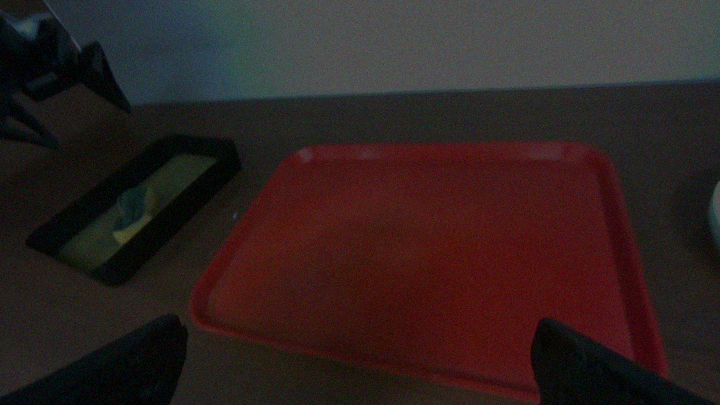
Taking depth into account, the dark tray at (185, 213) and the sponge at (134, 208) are 8 cm apart.
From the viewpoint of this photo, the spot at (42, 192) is 70 cm away.
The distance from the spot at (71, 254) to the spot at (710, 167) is 79 cm.
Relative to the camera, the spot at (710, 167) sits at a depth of 38 cm.
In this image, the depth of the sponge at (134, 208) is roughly 51 cm.
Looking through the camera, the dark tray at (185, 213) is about 50 cm away.
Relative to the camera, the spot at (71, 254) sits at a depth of 51 cm.
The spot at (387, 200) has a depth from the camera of 45 cm.
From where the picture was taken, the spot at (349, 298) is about 35 cm away.
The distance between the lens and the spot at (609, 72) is 52 cm.
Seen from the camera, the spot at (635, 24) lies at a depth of 47 cm.
